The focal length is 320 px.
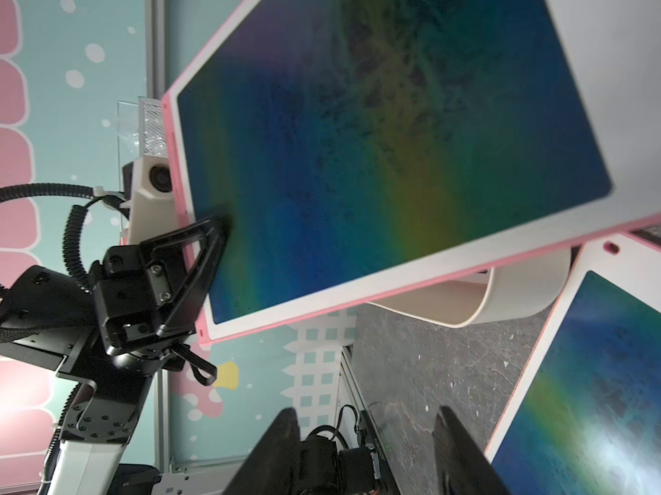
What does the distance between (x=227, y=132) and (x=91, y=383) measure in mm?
227

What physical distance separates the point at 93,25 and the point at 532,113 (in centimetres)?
78.2

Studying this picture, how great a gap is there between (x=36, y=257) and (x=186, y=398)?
40.2 cm

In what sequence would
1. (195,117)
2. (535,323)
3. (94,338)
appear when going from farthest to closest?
(94,338) → (195,117) → (535,323)

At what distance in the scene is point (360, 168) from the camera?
156mm

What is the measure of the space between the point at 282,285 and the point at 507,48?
15.3 centimetres

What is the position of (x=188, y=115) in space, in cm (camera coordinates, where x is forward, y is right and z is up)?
(26.5, -10.8, 9.6)

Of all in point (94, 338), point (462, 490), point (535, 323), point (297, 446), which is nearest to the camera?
point (462, 490)

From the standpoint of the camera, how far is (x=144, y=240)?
0.26 meters

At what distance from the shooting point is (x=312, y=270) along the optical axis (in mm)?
178

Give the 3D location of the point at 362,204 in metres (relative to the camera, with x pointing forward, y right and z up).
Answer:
(0.155, 0.016, 0.019)

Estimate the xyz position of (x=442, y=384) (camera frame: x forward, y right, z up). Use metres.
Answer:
(0.363, 0.135, -0.152)

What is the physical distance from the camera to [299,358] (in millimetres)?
822

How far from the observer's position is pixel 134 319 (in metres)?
0.24

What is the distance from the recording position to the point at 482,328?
0.30 m

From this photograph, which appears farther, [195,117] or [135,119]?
[135,119]

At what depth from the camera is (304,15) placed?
179mm

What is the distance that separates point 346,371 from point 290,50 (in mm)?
720

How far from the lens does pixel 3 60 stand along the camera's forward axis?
2.028 feet

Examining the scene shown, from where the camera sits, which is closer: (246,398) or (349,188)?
(349,188)

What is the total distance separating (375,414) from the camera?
1.894ft

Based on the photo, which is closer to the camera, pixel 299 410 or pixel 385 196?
pixel 385 196

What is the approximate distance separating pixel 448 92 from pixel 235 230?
6.26 inches
